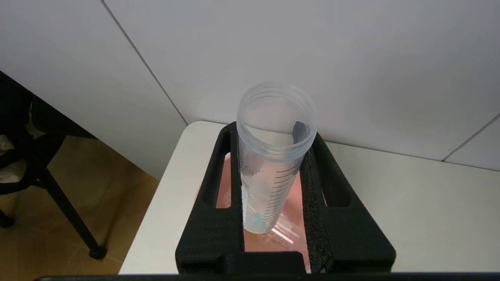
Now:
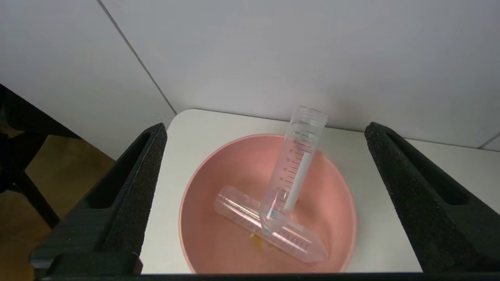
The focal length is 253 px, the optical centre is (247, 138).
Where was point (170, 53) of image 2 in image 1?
[184, 78]
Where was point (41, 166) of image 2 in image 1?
[56, 162]
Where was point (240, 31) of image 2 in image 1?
[241, 66]
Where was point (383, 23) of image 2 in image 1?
[352, 67]
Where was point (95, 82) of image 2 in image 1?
[117, 96]
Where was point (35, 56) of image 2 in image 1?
[67, 74]
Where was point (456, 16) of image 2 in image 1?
[405, 66]
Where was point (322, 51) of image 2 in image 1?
[307, 83]
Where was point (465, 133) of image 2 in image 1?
[429, 148]
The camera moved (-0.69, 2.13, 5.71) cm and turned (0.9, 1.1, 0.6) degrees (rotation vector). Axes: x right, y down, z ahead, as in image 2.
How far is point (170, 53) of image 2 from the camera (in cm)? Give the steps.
Match in image 1: (184, 78)
Lens distortion: small
Without the rotation = (184, 78) rotated by (-0.9, -1.1, -0.6) degrees = (178, 83)
Parallax in y = 83 - 53 = 30 px
Pixels from centre = 83 - 138 = -55 px
Depth = (focal length * move down - pixels from centre * move ahead) / parallax = (253 * 2.13 - (-55) * 5.71) / 30 = (538.89 - (-314.05)) / 30 = 852.94 / 30 = 28.4 cm
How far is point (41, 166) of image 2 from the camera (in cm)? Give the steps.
Match in image 1: (56, 162)
Lens distortion: small
Without the rotation = (56, 162) rotated by (-0.9, -1.1, -0.6) degrees = (48, 168)
Parallax in x = 48 - 41 = 7 px, too small to triangulate
Estimated depth: about 135.5 cm
